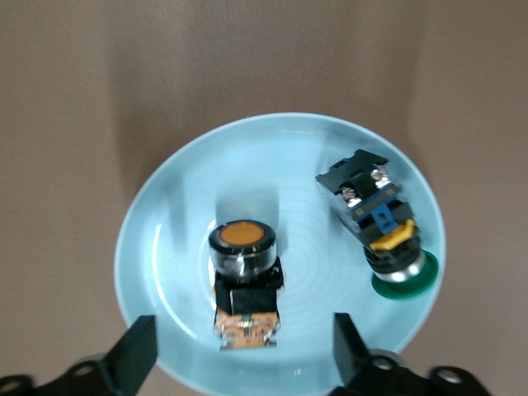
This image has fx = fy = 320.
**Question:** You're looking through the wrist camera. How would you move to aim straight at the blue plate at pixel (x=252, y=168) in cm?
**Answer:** That's 0.2 cm to the right and 7.9 cm up.

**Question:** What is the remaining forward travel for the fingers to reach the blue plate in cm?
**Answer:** Something like 1.6 cm.

